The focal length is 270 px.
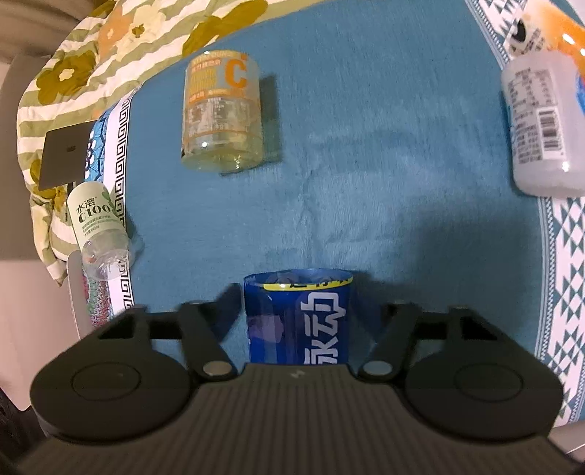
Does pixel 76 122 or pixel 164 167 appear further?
pixel 76 122

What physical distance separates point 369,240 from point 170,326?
130 mm

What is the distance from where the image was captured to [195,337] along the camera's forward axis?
0.230 feet

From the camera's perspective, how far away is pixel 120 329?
0.073 m

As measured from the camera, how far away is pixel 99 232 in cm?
22.4

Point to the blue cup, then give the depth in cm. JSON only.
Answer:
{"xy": [298, 322], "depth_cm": 11.6}

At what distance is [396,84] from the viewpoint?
0.163 meters

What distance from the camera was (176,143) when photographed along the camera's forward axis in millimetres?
243

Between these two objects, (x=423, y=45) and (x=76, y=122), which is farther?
(x=76, y=122)

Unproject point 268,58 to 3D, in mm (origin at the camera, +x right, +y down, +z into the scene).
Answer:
(-24, -145, 203)

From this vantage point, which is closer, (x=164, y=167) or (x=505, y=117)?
(x=505, y=117)

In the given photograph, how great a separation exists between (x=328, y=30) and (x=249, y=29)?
0.086 meters

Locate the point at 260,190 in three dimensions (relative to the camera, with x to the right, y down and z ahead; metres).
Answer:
(-0.027, -0.027, 0.204)

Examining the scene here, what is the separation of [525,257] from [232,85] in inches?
8.82

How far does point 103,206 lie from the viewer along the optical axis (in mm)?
246

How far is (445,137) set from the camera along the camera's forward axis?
0.152m

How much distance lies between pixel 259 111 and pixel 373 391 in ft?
0.588

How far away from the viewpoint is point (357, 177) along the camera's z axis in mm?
176
